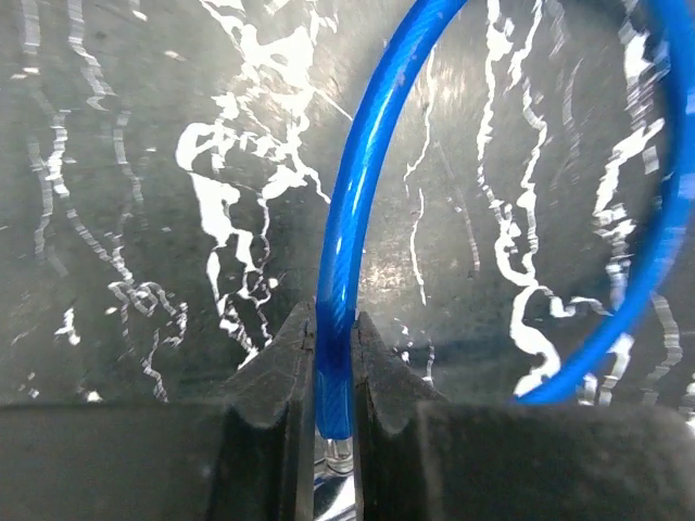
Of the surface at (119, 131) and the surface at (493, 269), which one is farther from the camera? surface at (493, 269)
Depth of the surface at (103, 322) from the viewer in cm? 21
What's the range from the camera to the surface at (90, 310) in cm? 20
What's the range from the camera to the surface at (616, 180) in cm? 22
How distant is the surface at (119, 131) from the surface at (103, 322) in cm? 8
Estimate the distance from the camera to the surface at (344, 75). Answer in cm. 20
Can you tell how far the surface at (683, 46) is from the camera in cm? 21
